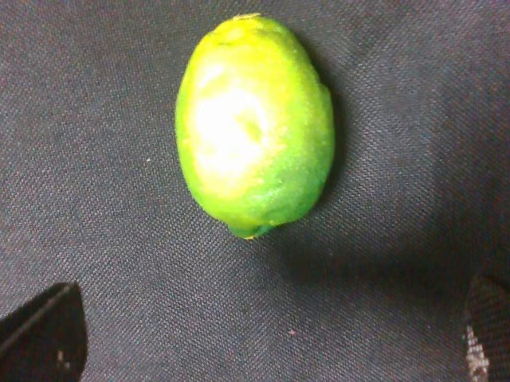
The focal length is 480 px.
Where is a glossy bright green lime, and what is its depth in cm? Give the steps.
Pixel: (256, 131)
Edges: (176, 136), (332, 114)
Size in the image = √((332 − 176)² + (136 − 114)²) = 158 px
True size ≈ 6.1 cm
Distance from the camera = focal length × true size / size in the image = 480 × 6.1 / 158 = 18.5 cm
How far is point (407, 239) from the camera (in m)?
0.235
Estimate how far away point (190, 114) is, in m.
0.181
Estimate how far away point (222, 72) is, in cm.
17.5
